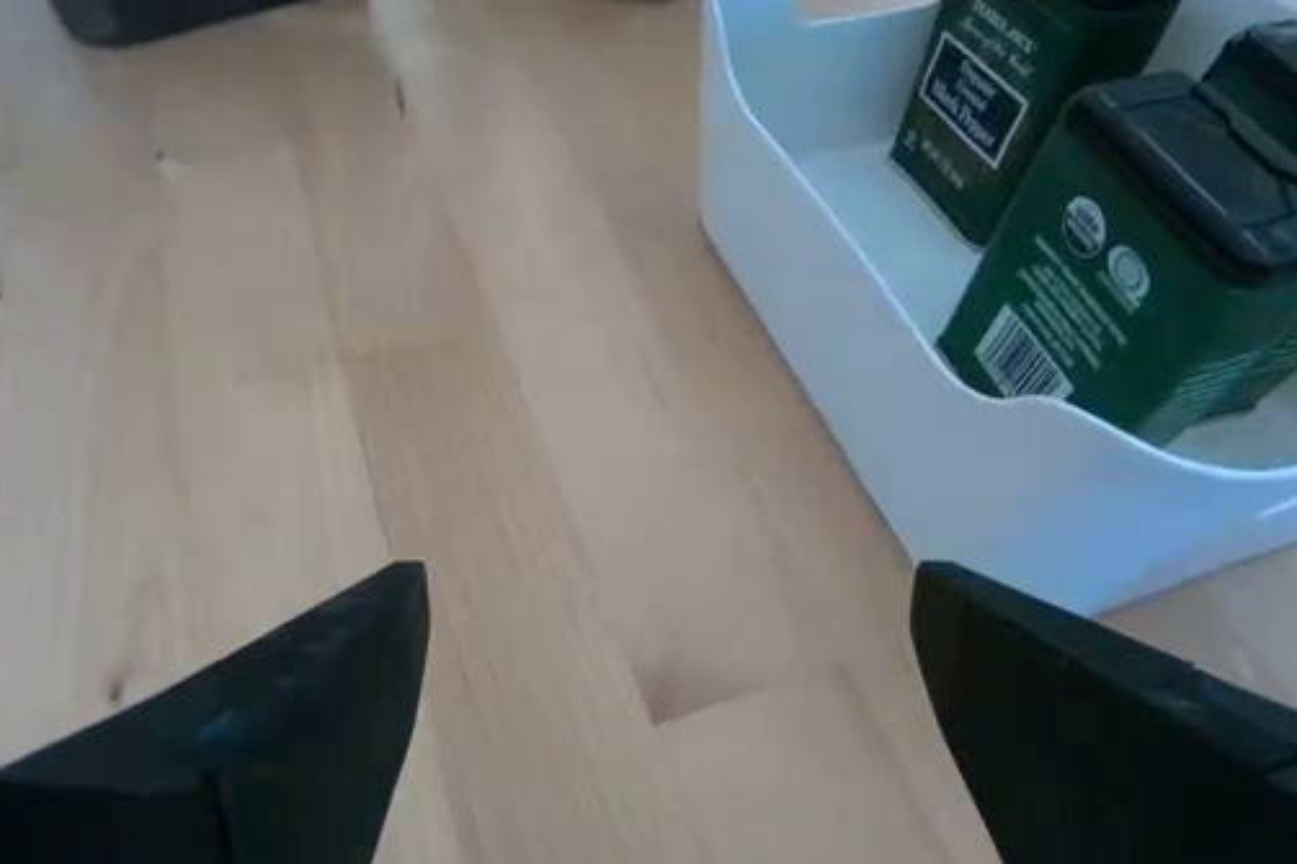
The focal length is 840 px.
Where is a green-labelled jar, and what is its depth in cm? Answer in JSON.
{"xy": [1179, 241], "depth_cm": 16.1}
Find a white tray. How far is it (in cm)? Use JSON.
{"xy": [1019, 491], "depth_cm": 16.0}
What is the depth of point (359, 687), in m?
0.080
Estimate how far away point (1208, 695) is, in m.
0.071
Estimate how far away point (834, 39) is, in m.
0.262
